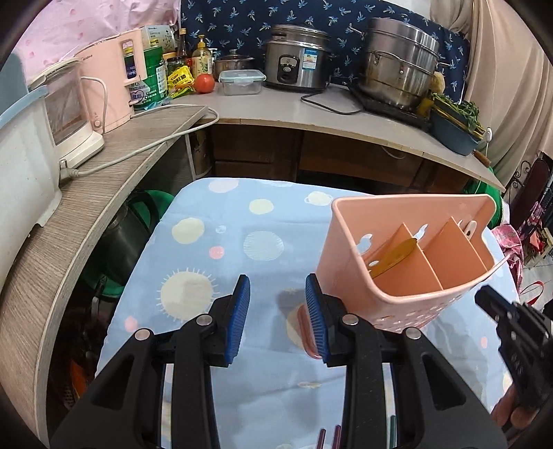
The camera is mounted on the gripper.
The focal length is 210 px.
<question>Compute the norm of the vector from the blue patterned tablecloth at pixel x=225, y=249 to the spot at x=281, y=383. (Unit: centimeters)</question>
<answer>16.5</answer>
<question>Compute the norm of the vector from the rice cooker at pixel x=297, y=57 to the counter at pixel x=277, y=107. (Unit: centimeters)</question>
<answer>24.7</answer>
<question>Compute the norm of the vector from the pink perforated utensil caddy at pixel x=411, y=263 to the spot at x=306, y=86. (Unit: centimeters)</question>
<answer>71.0</answer>
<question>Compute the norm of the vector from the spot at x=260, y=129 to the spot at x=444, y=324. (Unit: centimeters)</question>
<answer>61.4</answer>
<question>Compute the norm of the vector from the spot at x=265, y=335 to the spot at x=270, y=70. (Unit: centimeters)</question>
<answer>76.6</answer>
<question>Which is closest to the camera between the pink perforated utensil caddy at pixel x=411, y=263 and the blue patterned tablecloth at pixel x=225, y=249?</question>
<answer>pink perforated utensil caddy</answer>
